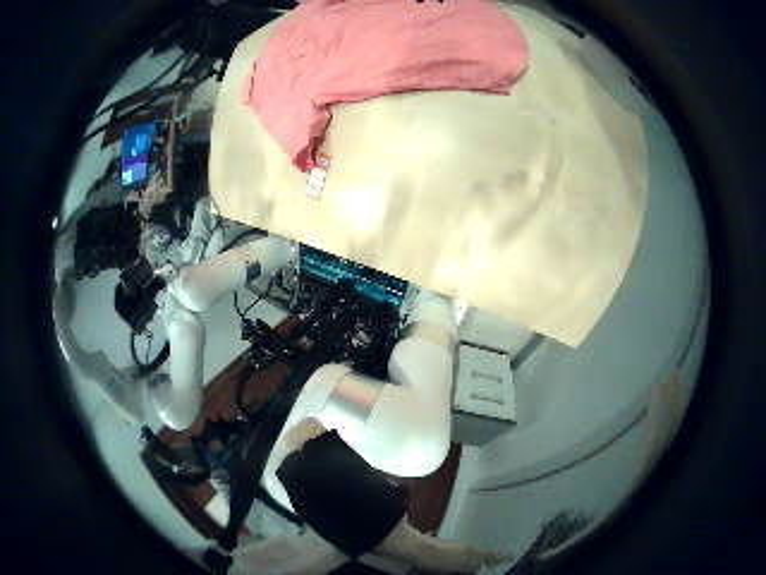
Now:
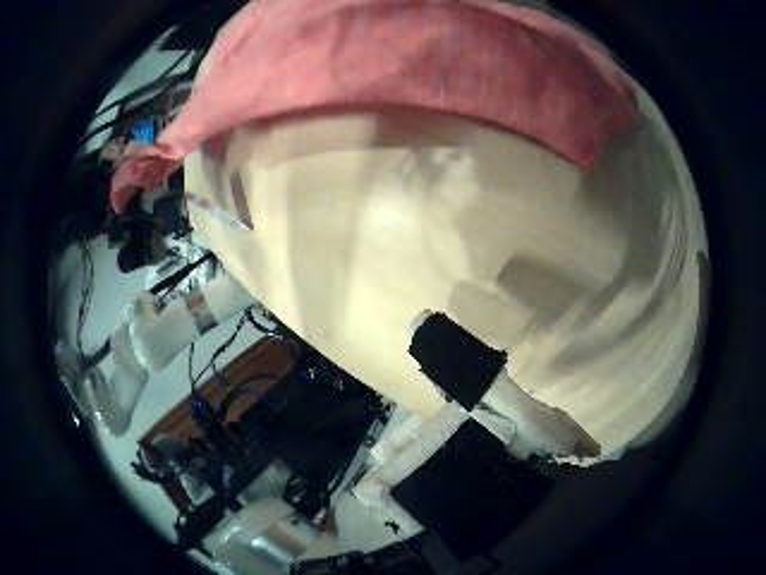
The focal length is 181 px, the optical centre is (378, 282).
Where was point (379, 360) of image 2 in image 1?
[406, 246]
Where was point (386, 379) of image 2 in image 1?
[410, 262]
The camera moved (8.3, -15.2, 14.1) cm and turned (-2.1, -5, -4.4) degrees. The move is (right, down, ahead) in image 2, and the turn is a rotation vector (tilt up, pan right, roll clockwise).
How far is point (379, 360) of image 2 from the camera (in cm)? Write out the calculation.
In image 1: (406, 246)
Lens distortion: small
Without the rotation = (406, 246) rotated by (2.1, 5, 4.4) degrees = (426, 241)
Parallax in y = 241 - 360 = -119 px
Pixels from centre = 241 - 282 = -41 px
Depth = (focal length * move down - pixels from centre * move ahead) / parallax = (181 * (-15.2) - (-41) * 14.1) / (-119) = (-2751.2 - (-578.1)) / (-119) = -2173.1 / (-119) = 18.3 cm
